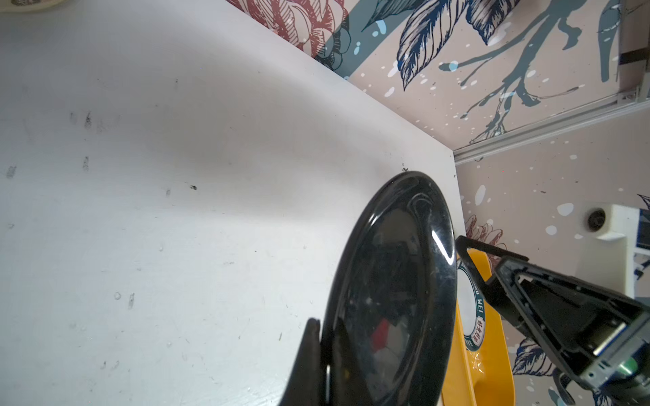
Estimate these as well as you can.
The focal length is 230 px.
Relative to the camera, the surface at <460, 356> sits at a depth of 0.431 m.
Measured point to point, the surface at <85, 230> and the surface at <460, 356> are 0.575 m apart.
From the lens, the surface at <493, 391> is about 0.552 m away.
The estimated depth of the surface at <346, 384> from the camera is 0.062 m.
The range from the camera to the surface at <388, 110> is 0.559 m.
